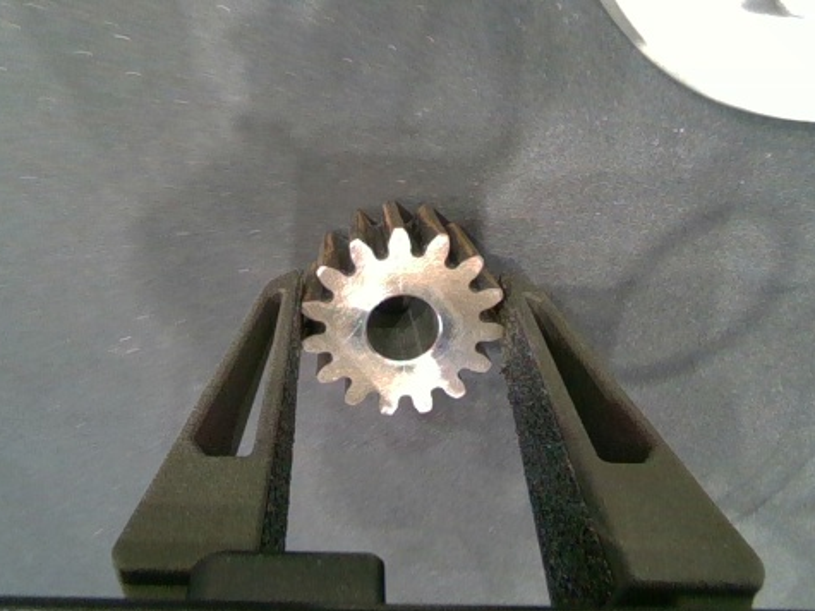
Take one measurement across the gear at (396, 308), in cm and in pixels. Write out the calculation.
True size ≈ 3.9 cm
Edges: (302, 308), (491, 308)
Apparent size = 491 − 302 = 189 px
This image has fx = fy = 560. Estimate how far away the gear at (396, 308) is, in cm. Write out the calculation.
Depth = focal length × true size / apparent size = 560 × 3.9 / 189 = 11.6 cm
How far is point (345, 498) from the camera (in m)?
0.165
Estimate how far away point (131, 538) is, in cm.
6.6
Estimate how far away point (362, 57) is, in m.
0.117
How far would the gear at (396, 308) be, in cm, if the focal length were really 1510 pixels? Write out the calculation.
Depth = focal length × true size / apparent size = 1510 × 3.9 / 189 = 31.2 cm
